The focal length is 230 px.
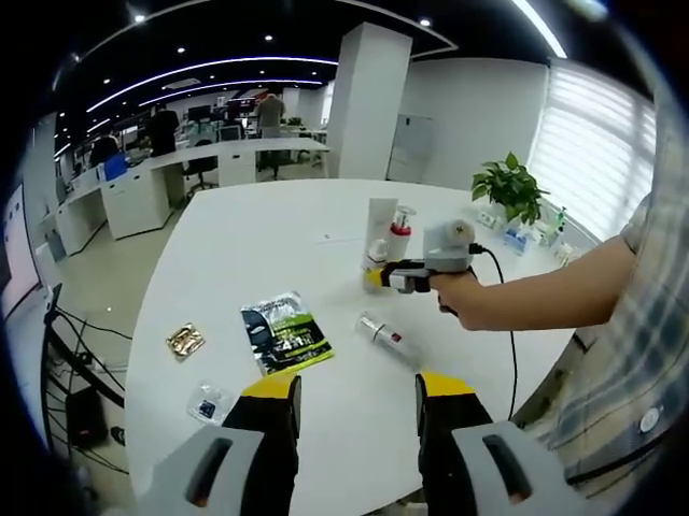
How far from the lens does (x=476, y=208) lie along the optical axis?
1.147 m

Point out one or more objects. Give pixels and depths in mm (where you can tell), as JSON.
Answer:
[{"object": "small bottle", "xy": [385, 340], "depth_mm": 349}, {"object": "gold packet", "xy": [184, 341], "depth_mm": 288}, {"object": "small clear packet", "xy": [207, 403]}, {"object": "white table", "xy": [248, 237], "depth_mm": 558}]

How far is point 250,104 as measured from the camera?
11.601 feet

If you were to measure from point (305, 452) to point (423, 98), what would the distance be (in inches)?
150.40

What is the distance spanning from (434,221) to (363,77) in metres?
2.346

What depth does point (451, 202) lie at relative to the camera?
1105 millimetres

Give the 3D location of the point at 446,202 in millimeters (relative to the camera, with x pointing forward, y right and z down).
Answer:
(1076, 477, -361)

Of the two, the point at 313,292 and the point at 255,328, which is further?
the point at 313,292

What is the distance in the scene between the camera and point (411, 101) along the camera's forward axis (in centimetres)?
275.5

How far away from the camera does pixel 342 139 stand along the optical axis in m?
2.424

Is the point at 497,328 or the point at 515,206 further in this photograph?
the point at 515,206

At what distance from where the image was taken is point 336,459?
208 millimetres

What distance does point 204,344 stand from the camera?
29.6 cm

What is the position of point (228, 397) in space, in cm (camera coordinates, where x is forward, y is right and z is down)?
(24.3, -17.3, 17.3)

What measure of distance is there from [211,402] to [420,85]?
3.986 metres

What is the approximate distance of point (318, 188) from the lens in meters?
0.929

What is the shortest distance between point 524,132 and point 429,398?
8.985ft

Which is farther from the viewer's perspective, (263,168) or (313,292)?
(263,168)
